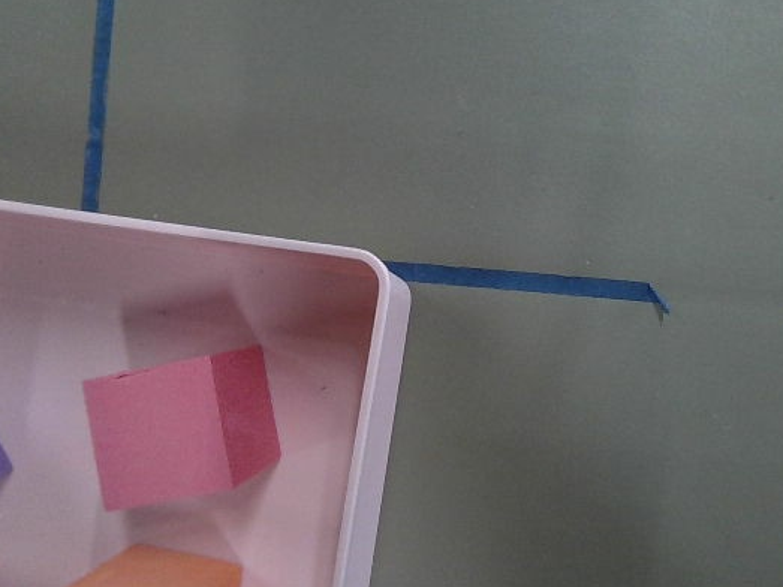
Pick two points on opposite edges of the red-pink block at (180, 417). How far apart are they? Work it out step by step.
Physical size ≈ 6.1 cm
Edge pixels: (170, 363), (197, 497)
Apparent size = √((197 − 170)² + (497 − 363)²) = 137 px
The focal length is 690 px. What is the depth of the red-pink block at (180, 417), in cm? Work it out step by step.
Distance from the camera = focal length × physical size ÷ apparent size = 690 × 6.1 ÷ 137 = 30.7 cm
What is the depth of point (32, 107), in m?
0.390
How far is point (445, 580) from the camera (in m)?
0.362
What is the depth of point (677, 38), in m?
0.355
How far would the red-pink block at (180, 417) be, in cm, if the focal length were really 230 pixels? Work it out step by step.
Distance from the camera = focal length × physical size ÷ apparent size = 230 × 6.1 ÷ 137 = 10.2 cm
